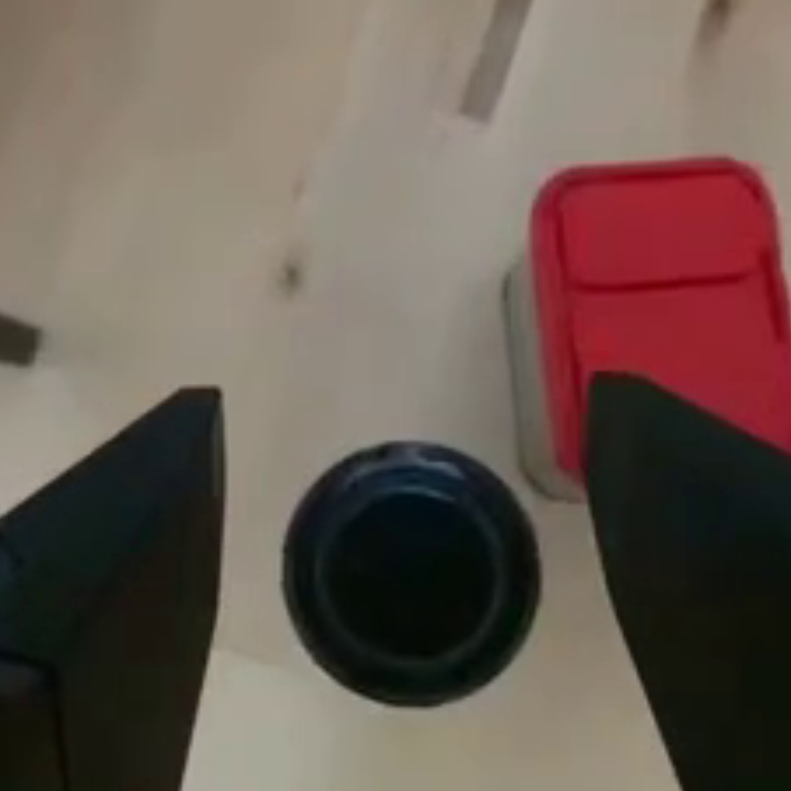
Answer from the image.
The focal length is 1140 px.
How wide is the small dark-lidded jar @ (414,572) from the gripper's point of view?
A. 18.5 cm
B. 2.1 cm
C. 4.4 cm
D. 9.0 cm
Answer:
C.
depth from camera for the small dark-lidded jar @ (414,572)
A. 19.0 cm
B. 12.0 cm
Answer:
A.
